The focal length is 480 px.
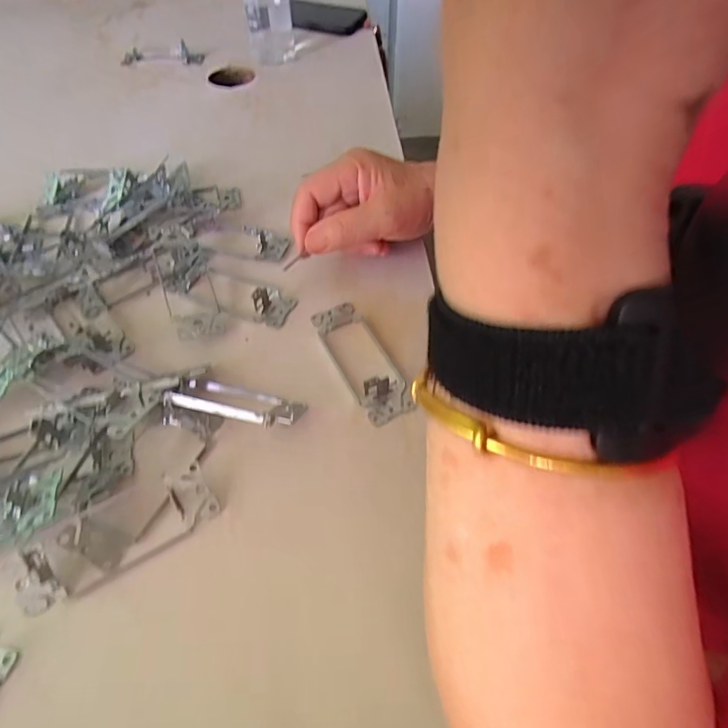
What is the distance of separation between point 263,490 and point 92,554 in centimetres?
9.4

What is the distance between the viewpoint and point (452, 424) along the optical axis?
111mm

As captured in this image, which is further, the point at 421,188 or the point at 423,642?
the point at 421,188

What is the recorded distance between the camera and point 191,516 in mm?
273

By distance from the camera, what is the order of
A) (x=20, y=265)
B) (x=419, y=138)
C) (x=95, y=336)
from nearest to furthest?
(x=95, y=336) → (x=20, y=265) → (x=419, y=138)

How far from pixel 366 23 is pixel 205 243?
46.5 centimetres

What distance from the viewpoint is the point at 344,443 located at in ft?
0.996

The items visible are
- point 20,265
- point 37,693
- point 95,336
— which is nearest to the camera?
point 37,693

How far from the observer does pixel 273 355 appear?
34.1 centimetres

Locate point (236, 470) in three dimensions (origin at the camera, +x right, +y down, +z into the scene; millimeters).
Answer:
(-78, 65, 292)

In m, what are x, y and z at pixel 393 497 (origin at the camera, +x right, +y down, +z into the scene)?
(0.017, 0.080, 0.284)

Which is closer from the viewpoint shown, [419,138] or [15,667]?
[15,667]

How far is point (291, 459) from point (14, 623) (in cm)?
16.0

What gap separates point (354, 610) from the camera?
9.88 inches

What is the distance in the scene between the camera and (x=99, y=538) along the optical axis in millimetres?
260

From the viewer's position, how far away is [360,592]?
256 mm

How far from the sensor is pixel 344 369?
338 mm

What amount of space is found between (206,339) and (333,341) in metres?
0.092

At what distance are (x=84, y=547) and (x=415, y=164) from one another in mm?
333

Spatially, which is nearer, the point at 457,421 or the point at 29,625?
the point at 457,421

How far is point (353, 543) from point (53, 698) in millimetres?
159

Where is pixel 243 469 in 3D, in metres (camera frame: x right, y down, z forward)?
(-0.074, 0.065, 0.292)

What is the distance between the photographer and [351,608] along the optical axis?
0.252 metres
